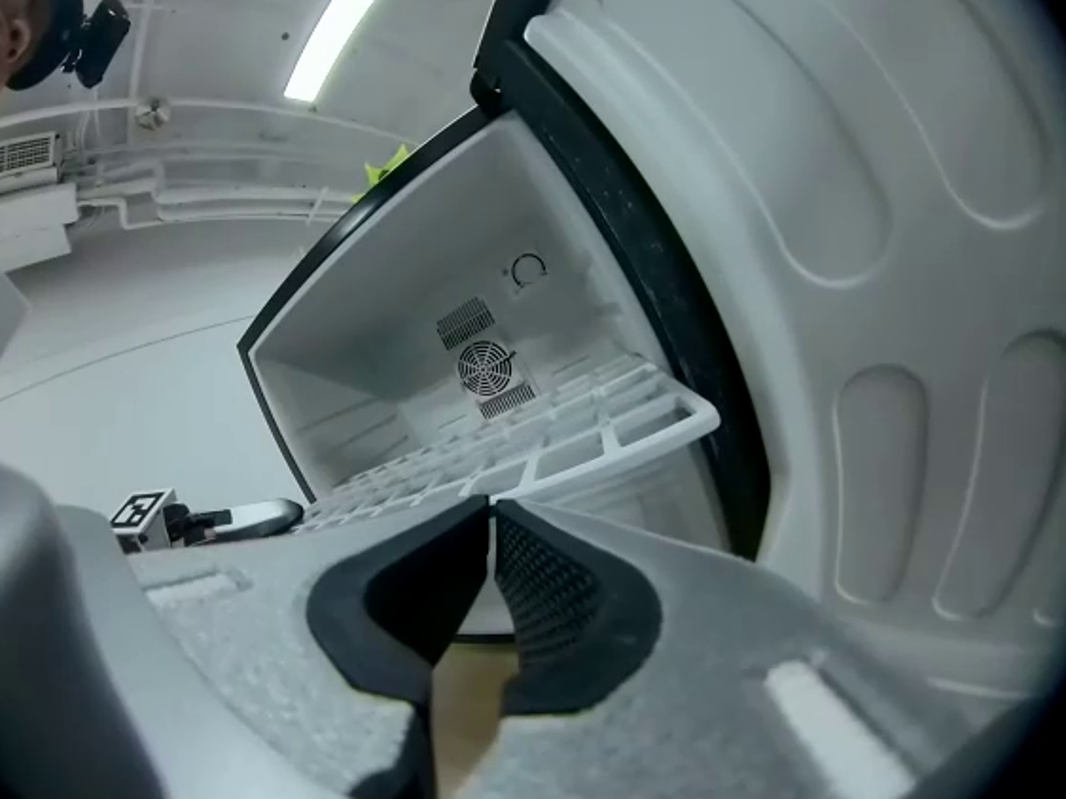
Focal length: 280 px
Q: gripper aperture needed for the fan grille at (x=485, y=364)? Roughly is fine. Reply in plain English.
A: The width of the fan grille at (x=485, y=364) is 80mm.
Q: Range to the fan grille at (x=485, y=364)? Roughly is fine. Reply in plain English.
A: Measured from the camera, the fan grille at (x=485, y=364) is 412mm away.
